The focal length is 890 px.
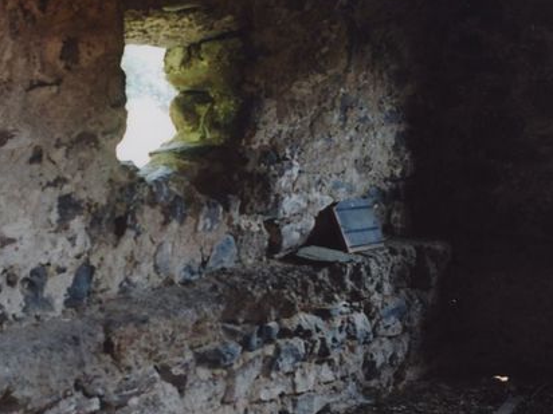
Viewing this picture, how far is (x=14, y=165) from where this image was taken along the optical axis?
297 cm

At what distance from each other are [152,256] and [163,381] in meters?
0.51

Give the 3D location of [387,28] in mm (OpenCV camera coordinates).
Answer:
(591, -964, 4990)

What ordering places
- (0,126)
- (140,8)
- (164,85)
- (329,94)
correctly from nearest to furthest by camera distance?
(0,126) < (140,8) < (329,94) < (164,85)

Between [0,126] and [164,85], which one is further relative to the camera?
[164,85]

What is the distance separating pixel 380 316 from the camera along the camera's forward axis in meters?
4.72

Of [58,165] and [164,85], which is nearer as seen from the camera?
[58,165]

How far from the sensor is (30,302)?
3.06m

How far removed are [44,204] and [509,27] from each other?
10.5ft

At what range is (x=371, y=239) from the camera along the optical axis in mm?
4837

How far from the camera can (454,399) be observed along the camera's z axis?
4.84 metres

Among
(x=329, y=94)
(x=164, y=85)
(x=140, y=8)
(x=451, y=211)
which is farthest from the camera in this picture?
(x=164, y=85)

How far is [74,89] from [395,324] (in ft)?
7.93

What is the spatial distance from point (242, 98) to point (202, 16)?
1.41ft

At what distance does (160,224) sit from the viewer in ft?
11.8

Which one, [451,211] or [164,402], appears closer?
[164,402]

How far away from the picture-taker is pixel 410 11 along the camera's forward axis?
5.19 meters

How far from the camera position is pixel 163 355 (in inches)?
132

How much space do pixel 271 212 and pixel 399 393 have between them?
136cm

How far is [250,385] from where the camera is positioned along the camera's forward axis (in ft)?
12.8

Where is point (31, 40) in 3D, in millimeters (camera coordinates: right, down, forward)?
(-830, -561, 2987)

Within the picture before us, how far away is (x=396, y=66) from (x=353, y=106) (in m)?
0.48

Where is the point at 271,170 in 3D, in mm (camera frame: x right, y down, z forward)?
(-28, -166, 4206)
